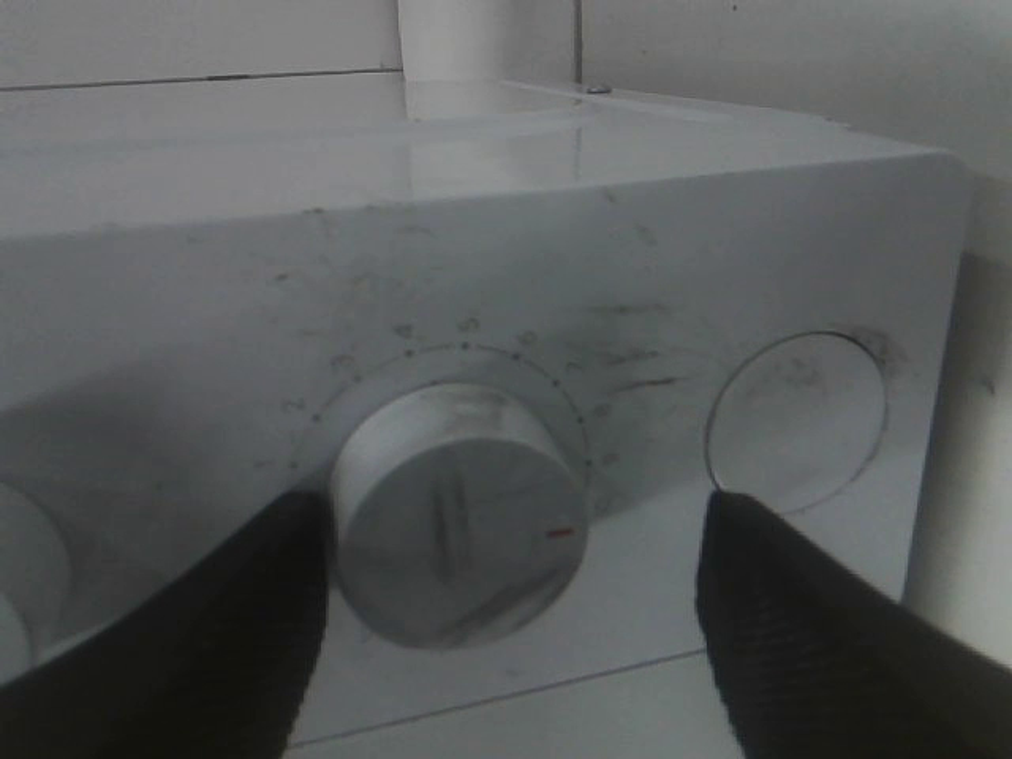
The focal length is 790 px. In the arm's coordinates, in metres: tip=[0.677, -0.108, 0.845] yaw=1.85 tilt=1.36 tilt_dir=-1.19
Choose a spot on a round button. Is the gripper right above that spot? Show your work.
Round button: at (791, 418)
Spot straight below the gripper: (507, 554)
Gap right in the image ≈ -0.012 m (as if seen from straight overhead; perspective puts the point's pixel right of the landing spot)
Gap up in the image ≈ 0.011 m
Image right, in the arm's axes = (cos(yaw), sin(yaw)) = (cos(1.85), sin(1.85)) = (-0.276, 0.961)
Image up, in the arm's axes = (-sin(yaw), cos(yaw)) = (-0.961, -0.276)
Move = gap right × image right + gap up × image up = -0.012 × (-0.276, 0.961) + 0.011 × (-0.961, -0.276) = (-0.007, -0.015) m
New position = tip + move = (0.677, -0.108) + (-0.007, -0.015) = (0.670, -0.123) m
Distance to move = √((-0.007)² + (-0.015)²) = 0.017 m
Lined up (within 0.02 m)? 0.017 < 0.02, so yes
